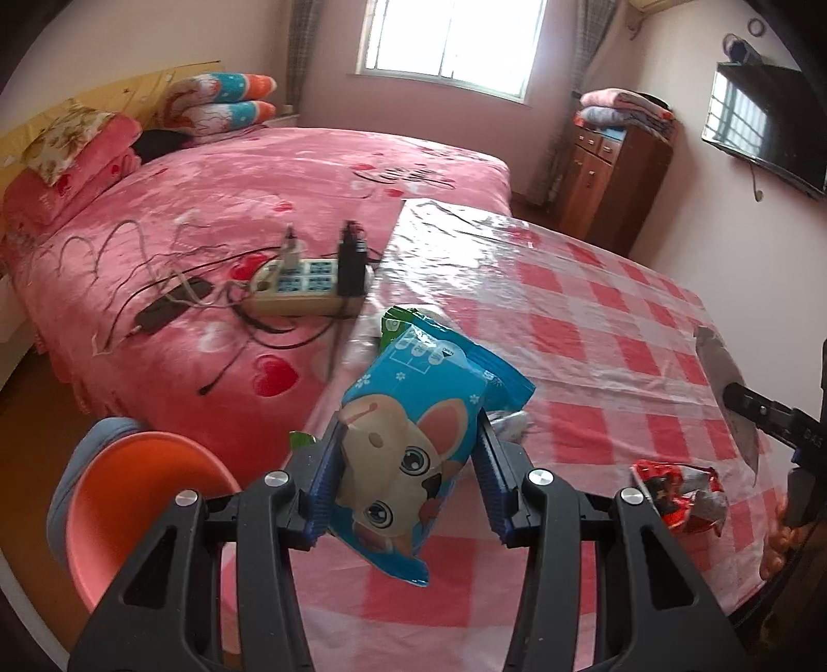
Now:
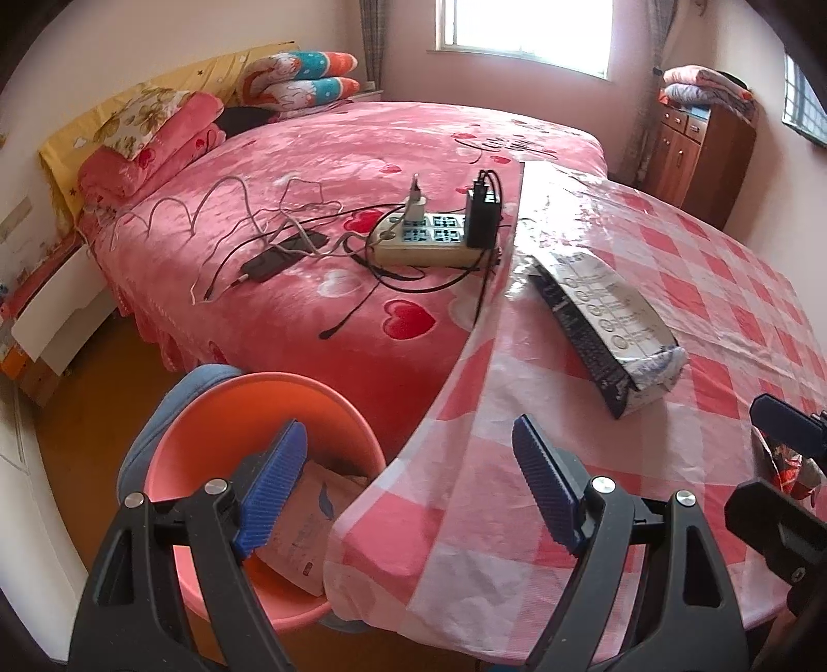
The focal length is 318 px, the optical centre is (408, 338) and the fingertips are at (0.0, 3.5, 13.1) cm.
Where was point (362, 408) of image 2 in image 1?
[230, 465]
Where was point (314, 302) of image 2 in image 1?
[195, 357]
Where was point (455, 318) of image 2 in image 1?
[318, 373]
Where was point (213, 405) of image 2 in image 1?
[111, 461]
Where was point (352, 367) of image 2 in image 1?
[223, 425]
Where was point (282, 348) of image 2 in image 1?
[169, 402]
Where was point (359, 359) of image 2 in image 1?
[229, 416]
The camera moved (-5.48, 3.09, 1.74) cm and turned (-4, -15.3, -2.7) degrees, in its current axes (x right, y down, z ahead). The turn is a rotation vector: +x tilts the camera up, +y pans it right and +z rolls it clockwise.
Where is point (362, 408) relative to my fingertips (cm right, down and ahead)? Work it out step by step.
Same point in image 1: (230, 465)
Lens distortion: too large to triangulate
Estimated depth ≈ 29.4 cm
Right of the camera ≈ -4.4 cm
Down from the camera ≈ 6.6 cm
Offset = (right, down, depth) − fingertips = (-4.4, 6.6, 29.4) − (0.0, 3.5, 13.1) = (-4.4, 3.1, 16.3) cm
Would the fingertips close on that exact spot? no
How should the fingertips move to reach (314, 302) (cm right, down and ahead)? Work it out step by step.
Same point in image 1: (195, 357)
Lens distortion: too large to triangulate
Estimated depth ≈ 35.7 cm
Right of the camera ≈ -11.0 cm
Down from the camera ≈ -4.2 cm
Offset = (right, down, depth) − fingertips = (-11.0, -4.2, 35.7) − (0.0, 3.5, 13.1) = (-11.0, -7.7, 22.6) cm
Would the fingertips close on that exact spot? no
